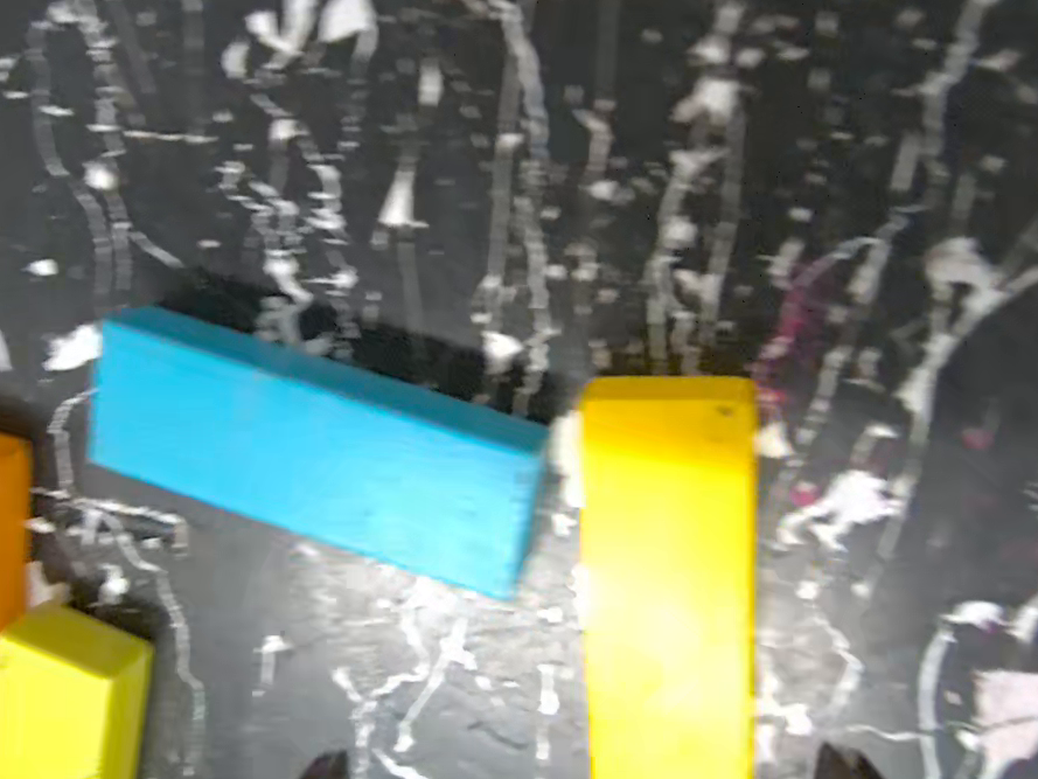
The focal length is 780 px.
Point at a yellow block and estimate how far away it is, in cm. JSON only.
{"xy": [668, 523], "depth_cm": 13.4}
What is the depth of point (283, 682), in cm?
17.6
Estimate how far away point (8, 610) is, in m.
0.181
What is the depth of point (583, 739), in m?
0.164
